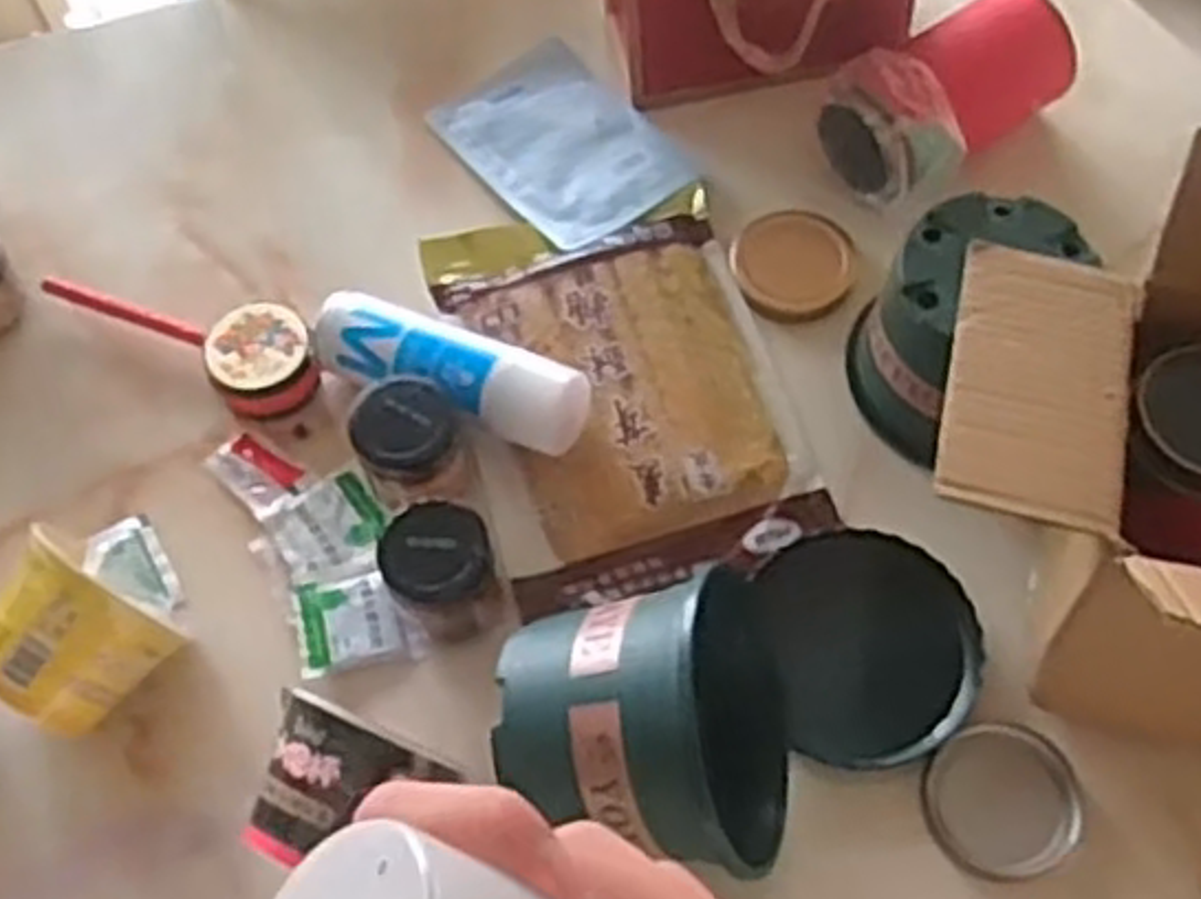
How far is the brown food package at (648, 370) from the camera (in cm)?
82.3
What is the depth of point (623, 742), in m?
0.610
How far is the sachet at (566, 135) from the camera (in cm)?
92.9
